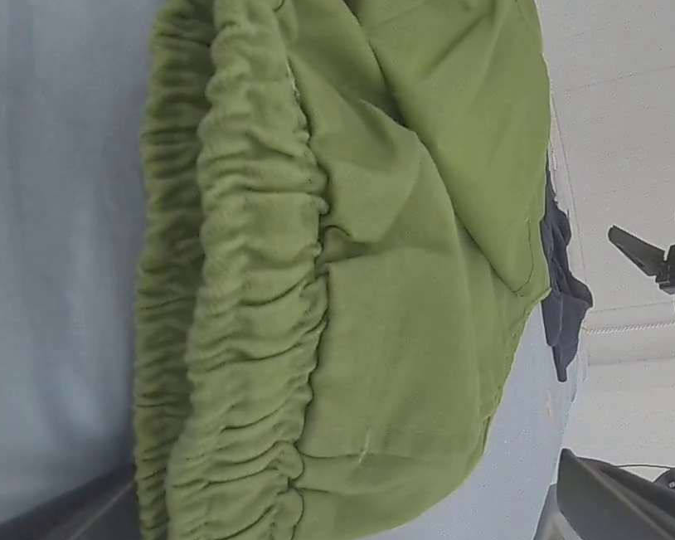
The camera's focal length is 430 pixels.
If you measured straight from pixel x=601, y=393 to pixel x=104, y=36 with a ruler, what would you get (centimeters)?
100.4cm
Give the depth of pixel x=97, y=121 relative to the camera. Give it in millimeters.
79mm
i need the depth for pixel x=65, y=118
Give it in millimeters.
74mm
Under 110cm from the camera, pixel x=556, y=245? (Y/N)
Y
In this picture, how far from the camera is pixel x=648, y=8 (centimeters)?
72.6cm
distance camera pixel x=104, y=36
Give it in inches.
3.2in
